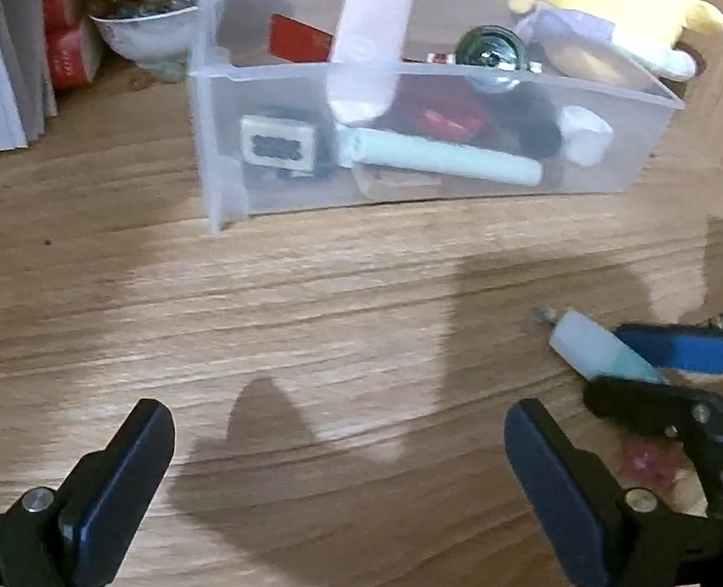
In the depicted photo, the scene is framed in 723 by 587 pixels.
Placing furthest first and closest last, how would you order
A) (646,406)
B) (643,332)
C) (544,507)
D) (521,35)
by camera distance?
1. (521,35)
2. (643,332)
3. (646,406)
4. (544,507)

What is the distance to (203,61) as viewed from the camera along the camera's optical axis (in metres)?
0.142

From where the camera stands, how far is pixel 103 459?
0.259ft

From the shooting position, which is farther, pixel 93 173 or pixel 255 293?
pixel 93 173

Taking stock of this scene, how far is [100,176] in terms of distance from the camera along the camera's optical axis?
0.702 feet

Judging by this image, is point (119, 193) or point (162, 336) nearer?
point (162, 336)

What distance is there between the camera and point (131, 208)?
20.2cm

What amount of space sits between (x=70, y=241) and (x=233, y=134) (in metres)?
0.098

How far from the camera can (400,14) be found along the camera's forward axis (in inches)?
6.43

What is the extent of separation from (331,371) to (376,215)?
85mm

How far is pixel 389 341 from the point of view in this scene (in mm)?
174

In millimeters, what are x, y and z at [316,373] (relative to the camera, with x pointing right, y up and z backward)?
(-16, -29, -162)

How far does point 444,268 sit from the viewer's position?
0.660 ft

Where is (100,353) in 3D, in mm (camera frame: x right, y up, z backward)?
(-99, -23, -154)

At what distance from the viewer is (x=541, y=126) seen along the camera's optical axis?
0.650 ft

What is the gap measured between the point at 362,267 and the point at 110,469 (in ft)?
0.449

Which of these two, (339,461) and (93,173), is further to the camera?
(93,173)

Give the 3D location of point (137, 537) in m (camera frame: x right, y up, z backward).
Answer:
(-0.068, -0.077, -0.116)

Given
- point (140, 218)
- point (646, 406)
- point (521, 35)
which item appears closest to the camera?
point (646, 406)

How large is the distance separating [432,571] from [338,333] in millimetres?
93

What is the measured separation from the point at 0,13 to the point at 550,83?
0.919 ft

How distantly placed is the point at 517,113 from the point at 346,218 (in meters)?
0.094

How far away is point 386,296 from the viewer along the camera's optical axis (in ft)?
0.616
